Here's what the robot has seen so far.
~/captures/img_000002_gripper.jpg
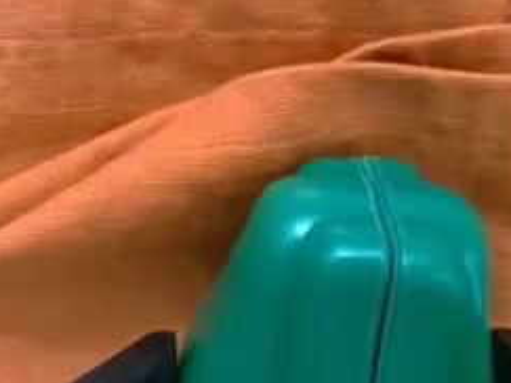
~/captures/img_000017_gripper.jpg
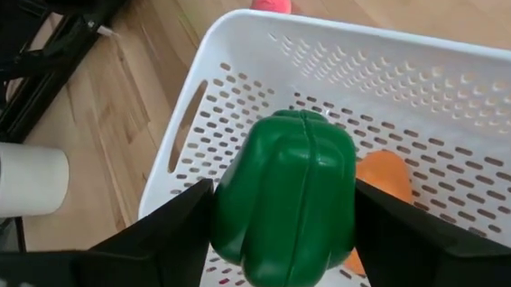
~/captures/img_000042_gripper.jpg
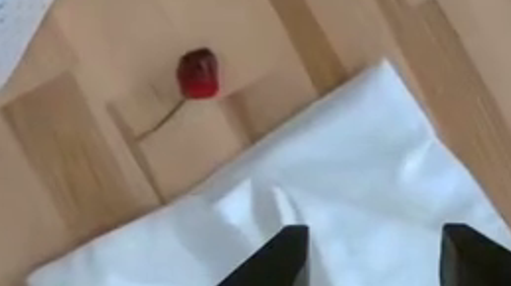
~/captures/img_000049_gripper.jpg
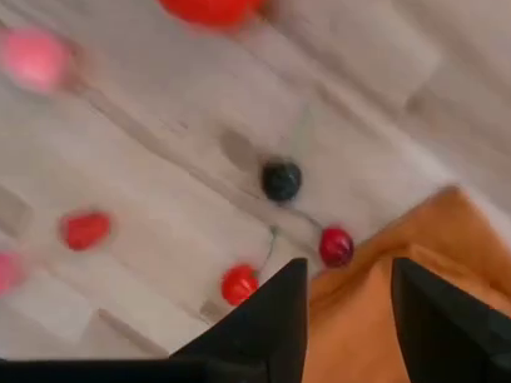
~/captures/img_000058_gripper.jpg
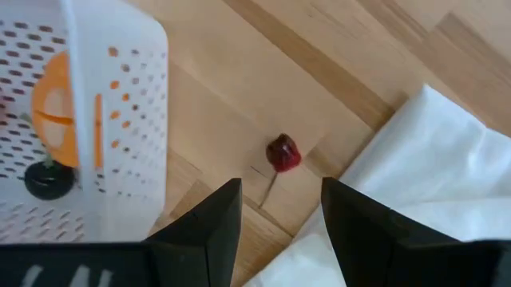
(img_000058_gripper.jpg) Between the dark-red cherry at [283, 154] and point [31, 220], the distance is 16.4 centimetres.
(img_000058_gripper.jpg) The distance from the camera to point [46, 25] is 14.6 centimetres.
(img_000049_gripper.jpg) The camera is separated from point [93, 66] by 24.6 centimetres.
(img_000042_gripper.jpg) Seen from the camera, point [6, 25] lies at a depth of 24.4 centimetres.
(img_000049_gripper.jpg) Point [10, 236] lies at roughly 29.5 centimetres from the camera.
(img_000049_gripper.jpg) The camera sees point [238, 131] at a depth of 23.7 centimetres.
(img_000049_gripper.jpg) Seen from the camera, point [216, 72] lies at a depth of 23.1 centimetres.
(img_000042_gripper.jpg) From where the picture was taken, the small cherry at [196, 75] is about 28.4 centimetres away.
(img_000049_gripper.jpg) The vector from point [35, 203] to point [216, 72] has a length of 14.9 centimetres.
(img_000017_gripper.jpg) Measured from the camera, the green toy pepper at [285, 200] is 8.2 centimetres away.
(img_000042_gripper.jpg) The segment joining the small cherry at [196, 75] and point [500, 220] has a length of 16.1 centimetres.
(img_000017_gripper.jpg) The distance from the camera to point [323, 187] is 8.2 centimetres.
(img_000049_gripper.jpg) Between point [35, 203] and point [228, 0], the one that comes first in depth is point [228, 0].
